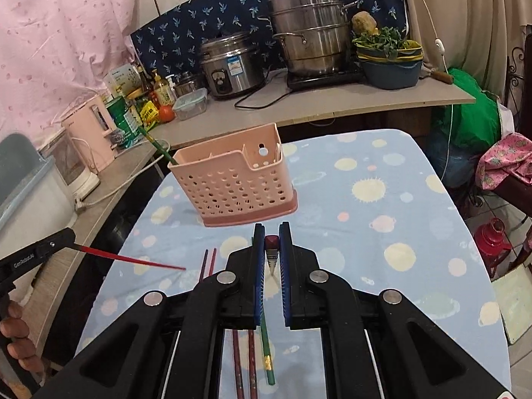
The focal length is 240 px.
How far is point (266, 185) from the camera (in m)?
0.373
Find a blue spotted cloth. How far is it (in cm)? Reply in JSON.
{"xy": [168, 45], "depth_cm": 105.5}
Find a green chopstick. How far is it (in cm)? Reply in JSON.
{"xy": [265, 337], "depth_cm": 24.2}
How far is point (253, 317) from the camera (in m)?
0.061
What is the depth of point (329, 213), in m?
0.378
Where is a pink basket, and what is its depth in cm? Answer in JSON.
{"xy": [236, 179], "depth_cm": 36.3}
